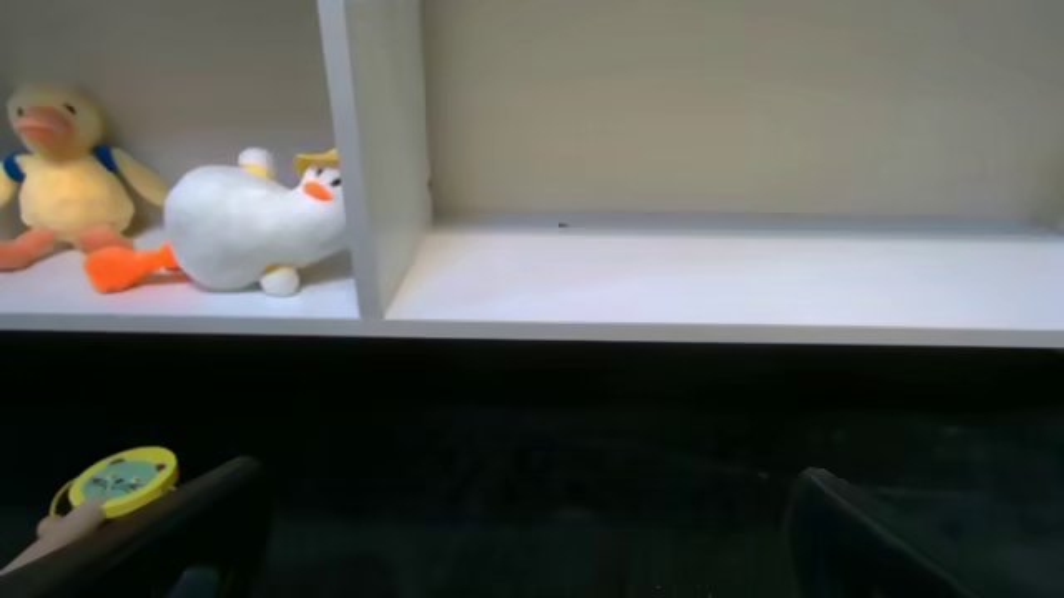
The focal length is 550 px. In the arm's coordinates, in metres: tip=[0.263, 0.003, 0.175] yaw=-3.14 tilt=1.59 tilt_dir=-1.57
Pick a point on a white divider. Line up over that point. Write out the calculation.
White divider: pixel (371, 27)
Going straight down, the gripper lands: below the image
Offset right in the image ≈ -0.088 m
Offset up in the image ≈ 0.249 m
Image right, in the arm's axes = (cos(yaw), sin(yaw)) = (cos(-3.14), sin(-3.14)) = (-1.000, -0.002)
Image up, in the arm's axes = (-sin(yaw), cos(yaw)) = (0.002, -1.000)
Move = offset right × image right + offset up × image up = -0.088 × (-1.000, -0.002) + 0.249 × (0.002, -1.000) = (0.088, -0.249) m
Goal = tip + move = (0.263, 0.003) + (0.088, -0.249) = (0.351, -0.246) m
Length of the move = √(0.088² + (-0.249)²) = 0.264 m
Lined up before moving (within 0.02 m)? 0.264 ≥ 0.02, so no
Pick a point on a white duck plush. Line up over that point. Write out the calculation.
White duck plush: pixel (253, 230)
Going straight down, the gripper lands: below the image
Offset right in the image ≈ -0.158 m
Offset up in the image ≈ 0.208 m
Image right, in the arm's axes = (cos(yaw), sin(yaw)) = (cos(-3.14), sin(-3.14)) = (-1.000, -0.002)
Image up, in the arm's axes = (-sin(yaw), cos(yaw)) = (0.002, -1.000)
Move = offset right × image right + offset up × image up = -0.158 × (-1.000, -0.002) + 0.208 × (0.002, -1.000) = (0.158, -0.208) m
Goal = tip + move = (0.263, 0.003) + (0.158, -0.208) = (0.421, -0.205) m
Length of the move = √(0.158² + (-0.208)²) = 0.261 m
Lined up before moving (within 0.02 m)? 0.261 ≥ 0.02, so no
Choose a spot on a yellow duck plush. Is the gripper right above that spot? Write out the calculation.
Yellow duck plush: pixel (75, 201)
Going straight down, the gripper lands: below the image
Offset right in the image ≈ -0.308 m
Offset up in the image ≈ 0.269 m
Image right, in the arm's axes = (cos(yaw), sin(yaw)) = (cos(-3.14), sin(-3.14)) = (-1.000, -0.002)
Image up, in the arm's axes = (-sin(yaw), cos(yaw)) = (0.002, -1.000)
Move = offset right × image right + offset up × image up = -0.308 × (-1.000, -0.002) + 0.269 × (0.002, -1.000) = (0.309, -0.268) m
Goal = tip + move = (0.263, 0.003) + (0.309, -0.268) = (0.572, -0.265) m
Length of the move = √(0.309² + (-0.268)²) = 0.409 m
Lined up (within 0.02 m)? 0.409 ≥ 0.02, so no
